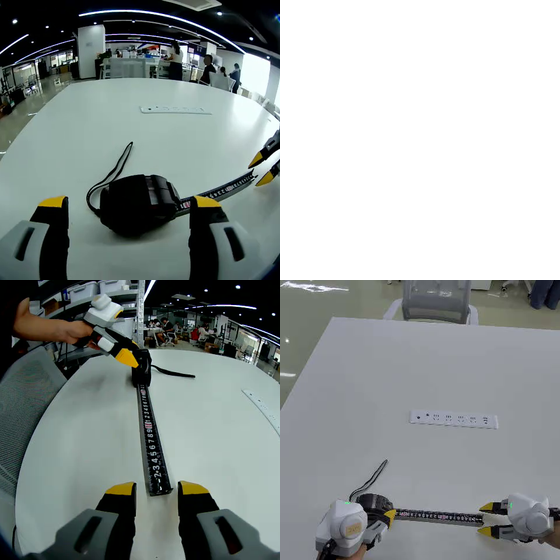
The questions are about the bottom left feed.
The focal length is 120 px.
Taking pixel (68,505) as the closer one, how much farther is pixel (175,417)? A rough figure will do. 0.10 m
Need depth of the blade near (152,438) from the camera. A rough figure will do. 0.17 m
Estimate how far from the lens pixel (188,378) is. A rough figure will do. 0.31 m
What's farther from the viewpoint: pixel (243,349) or pixel (216,393)? Pixel (243,349)
